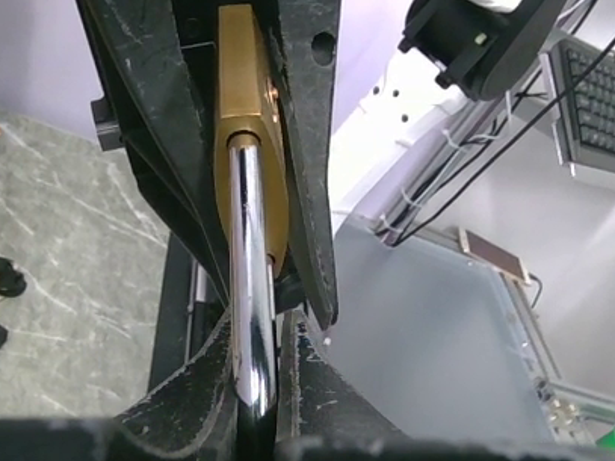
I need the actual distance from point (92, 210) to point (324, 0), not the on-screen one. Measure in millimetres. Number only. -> 563
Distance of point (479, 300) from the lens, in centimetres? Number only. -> 92.6
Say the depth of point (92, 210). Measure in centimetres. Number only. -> 65.8
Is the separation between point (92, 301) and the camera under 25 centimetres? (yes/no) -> No.
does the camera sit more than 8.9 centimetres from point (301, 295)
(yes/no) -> Yes.
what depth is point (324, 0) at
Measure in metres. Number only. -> 0.152
